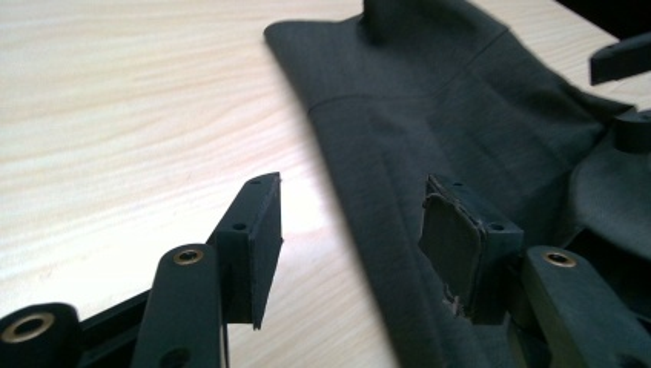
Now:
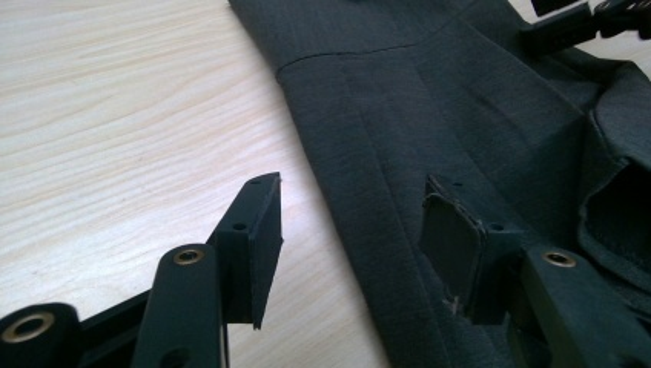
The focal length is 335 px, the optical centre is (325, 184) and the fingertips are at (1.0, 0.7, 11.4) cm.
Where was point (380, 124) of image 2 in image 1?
[397, 164]
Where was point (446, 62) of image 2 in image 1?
[454, 111]
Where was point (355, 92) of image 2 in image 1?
[377, 133]
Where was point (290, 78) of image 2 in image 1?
[321, 118]
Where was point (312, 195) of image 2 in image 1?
[338, 220]
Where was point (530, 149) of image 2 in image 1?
[523, 199]
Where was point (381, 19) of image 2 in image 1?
[399, 66]
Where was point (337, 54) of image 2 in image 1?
[361, 97]
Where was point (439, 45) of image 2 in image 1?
[449, 95]
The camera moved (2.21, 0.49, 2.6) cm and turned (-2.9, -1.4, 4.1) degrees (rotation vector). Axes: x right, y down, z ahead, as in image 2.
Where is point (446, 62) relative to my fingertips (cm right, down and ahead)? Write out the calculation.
In image 1: (454, 111)
Lens distortion: small, but the point shifts too little to triangulate reliably
Depth by eye ≈ 25.0 cm
Right of the camera = (x - centre x) * depth / focal length = (446 - 325) * 25.0 / 335 = 9.0 cm
Down from the camera = (y - centre y) * depth / focal length = (62 - 184) * 25.0 / 335 = -9.1 cm
From the fingertips = (right, down, depth) - fingertips = (9.0, -9.1, 25.0) - (1.0, 0.7, 11.4) = (8.0, -9.8, 13.6) cm
Between the fingers? no
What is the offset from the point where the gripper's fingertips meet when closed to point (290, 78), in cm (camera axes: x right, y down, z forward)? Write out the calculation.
In image 1: (321, 118)
Lens distortion: small
Corrected for the turn = (321, 118) rotated by (2.9, 1.4, -4.1) degrees = (324, 100)
Parallax in x = 324 - 290 = 34 px
Pixels from centre = 324 - 325 = -1 px
Depth = (focal length * move right - pixels from centre * move ahead) / parallax = (335 * 2.21 - (-1) * 2.6) / 34 = (740.35 - (-2.6)) / 34 = 742.95 / 34 = 21.9 cm
Right of the camera = (x - centre x) * depth / focal length = (290 - 325) * 21.9 / 335 = -2.3 cm
Down from the camera = (y - centre y) * depth / focal length = (78 - 184) * 21.9 / 335 = -6.9 cm
From the fingertips = (right, down, depth) - fingertips = (-2.3, -6.9, 21.9) - (1.0, 0.7, 11.4) = (-3.3, -7.6, 10.5) cm
Between the fingers? no
